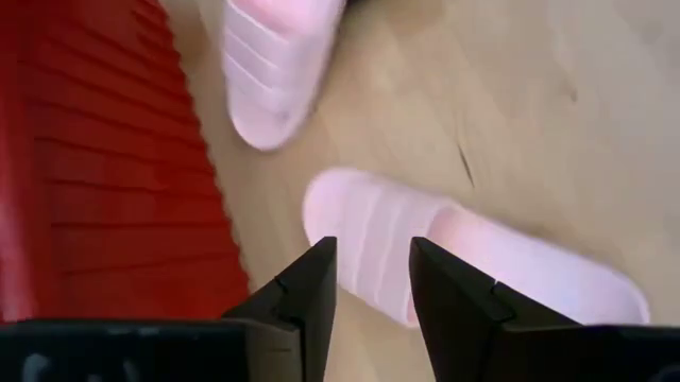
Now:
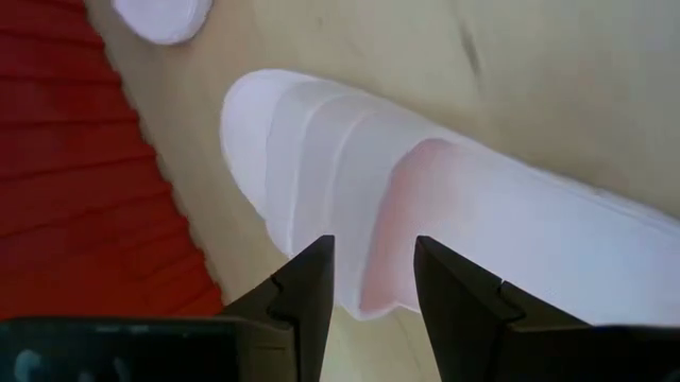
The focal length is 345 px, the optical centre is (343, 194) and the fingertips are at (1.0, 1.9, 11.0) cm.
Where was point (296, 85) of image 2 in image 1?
[362, 176]
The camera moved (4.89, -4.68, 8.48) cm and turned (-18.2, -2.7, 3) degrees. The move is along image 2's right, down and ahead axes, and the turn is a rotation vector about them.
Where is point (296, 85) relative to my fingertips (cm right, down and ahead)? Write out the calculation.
In image 1: (362, 176)
Lens distortion: small
With the camera's turn undone = (362, 176) rotated by (18.2, 2.7, -3) degrees = (376, 58)
Parallax in x = 376 - 296 = 80 px
Pixels from centre = 376 - 343 = 33 px
Depth = (focal length · move right - pixels from centre · move ahead) / parallax = (345 · 4.89 - 33 · 8.48) / 80 = (1687.05 - 279.84) / 80 = 1407.21 / 80 = 17.6 cm
Right of the camera = (x - centre x) · depth / focal length = (296 - 343) · 17.6 / 345 = -2.4 cm
Down from the camera = (y - centre y) · depth / focal length = (85 - 194) · 17.6 / 345 = -5.6 cm
Offset = (right, down, depth) - fingertips = (-2.4, -5.6, 17.6) - (1.0, 1.9, 11.0) = (-3.4, -7.5, 6.6) cm
If I closed now, would that point be between the fingertips? no
